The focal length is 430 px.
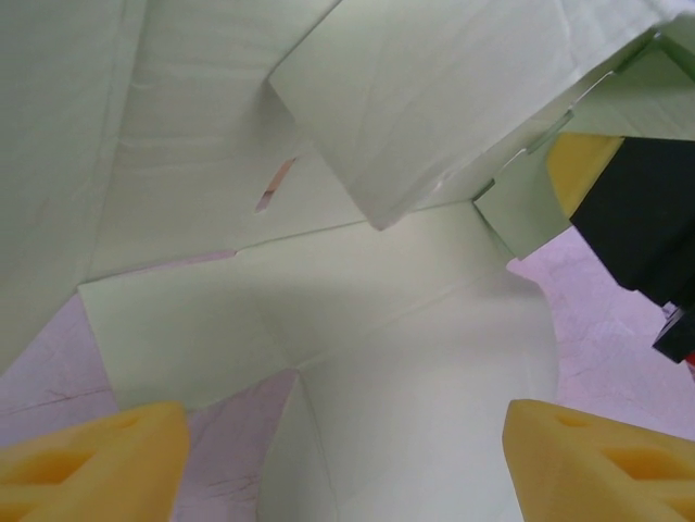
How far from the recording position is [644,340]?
0.432 meters

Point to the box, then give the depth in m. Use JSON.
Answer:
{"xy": [327, 272], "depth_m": 0.146}

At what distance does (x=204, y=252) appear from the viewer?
117mm

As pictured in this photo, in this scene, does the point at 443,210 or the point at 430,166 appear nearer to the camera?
the point at 430,166

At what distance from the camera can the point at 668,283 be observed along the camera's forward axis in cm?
15.4

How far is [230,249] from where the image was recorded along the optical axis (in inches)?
4.90

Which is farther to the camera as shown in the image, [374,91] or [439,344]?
[439,344]

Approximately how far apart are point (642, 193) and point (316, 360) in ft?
0.428

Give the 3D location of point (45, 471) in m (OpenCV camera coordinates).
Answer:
(-0.050, 0.035, 0.071)

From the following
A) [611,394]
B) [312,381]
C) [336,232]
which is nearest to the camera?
[312,381]

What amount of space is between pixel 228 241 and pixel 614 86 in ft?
0.529

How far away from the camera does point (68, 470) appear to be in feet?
0.234

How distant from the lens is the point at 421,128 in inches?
2.54

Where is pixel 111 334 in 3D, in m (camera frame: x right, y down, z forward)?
(-0.052, 0.016, 0.096)

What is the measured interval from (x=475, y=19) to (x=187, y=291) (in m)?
0.089

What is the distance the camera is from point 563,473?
71 mm

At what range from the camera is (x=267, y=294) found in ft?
0.420

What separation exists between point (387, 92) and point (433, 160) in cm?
1.3
